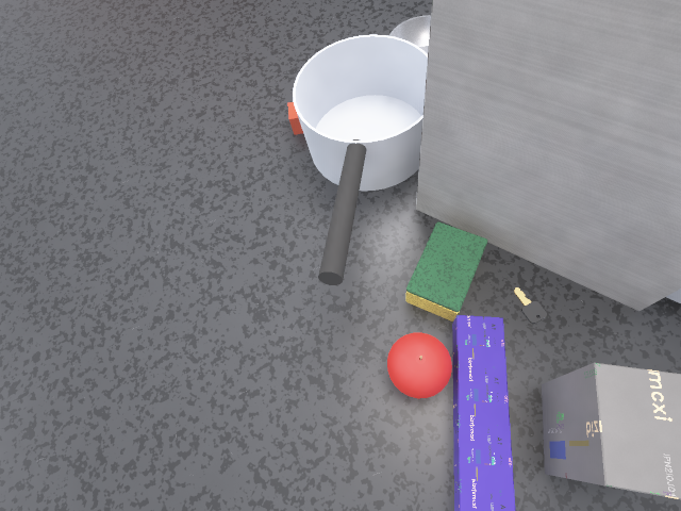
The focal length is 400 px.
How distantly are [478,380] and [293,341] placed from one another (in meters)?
0.196

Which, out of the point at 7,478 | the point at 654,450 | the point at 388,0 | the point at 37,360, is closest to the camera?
the point at 654,450

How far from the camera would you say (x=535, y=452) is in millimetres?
373

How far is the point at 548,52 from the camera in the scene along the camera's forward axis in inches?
9.83

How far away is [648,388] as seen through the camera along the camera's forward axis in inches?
10.98

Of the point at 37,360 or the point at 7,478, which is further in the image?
the point at 37,360

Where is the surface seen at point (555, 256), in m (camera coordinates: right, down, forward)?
(0.223, 0.001, 0.416)

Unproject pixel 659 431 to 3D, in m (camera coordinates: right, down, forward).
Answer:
(0.211, 0.117, 0.267)

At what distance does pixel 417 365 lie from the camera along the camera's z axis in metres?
0.365

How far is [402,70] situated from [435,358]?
0.370 metres

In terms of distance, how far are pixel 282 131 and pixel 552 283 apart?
0.402 m

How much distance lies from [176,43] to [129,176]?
27.8cm

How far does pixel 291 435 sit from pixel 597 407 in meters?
0.272

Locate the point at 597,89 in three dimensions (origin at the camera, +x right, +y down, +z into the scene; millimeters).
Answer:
(160, -103, 252)

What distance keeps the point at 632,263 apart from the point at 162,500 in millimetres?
497

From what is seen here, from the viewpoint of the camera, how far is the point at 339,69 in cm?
53.6

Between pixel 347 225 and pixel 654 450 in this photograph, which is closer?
pixel 654 450

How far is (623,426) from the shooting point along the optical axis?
0.890 feet

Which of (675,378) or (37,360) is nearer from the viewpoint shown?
(675,378)

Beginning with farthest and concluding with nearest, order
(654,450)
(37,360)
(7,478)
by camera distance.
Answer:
(37,360) → (7,478) → (654,450)

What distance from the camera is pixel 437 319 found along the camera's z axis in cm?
43.7

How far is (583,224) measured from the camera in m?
0.356

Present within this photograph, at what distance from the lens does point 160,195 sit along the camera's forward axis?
558 mm
